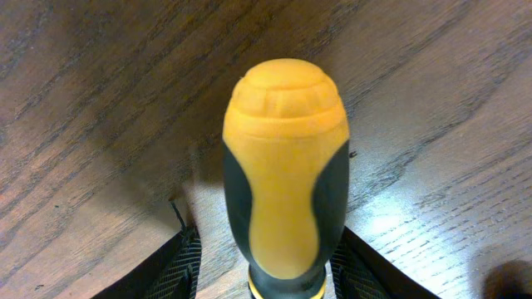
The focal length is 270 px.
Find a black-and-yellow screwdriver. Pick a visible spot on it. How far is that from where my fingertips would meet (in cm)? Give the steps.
Where the fingertips would meet: at (263, 247), depth: about 9.5 cm
Black-and-yellow screwdriver: at (285, 123), depth: about 6.0 cm
Forward = object depth - fingertip depth = 6.0 - 9.5 = -3.5 cm
Right of the fingertips: about 0.5 cm
Down from the fingertips: about -4.0 cm
Total distance = sqrt(forward^2 + right^2 + down^2) = sqrt((-3.5)^2 + 0.5^2 + (-4.0)^2) = 5.3 cm
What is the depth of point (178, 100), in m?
0.074
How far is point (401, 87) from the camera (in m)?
0.071
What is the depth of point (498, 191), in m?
0.086
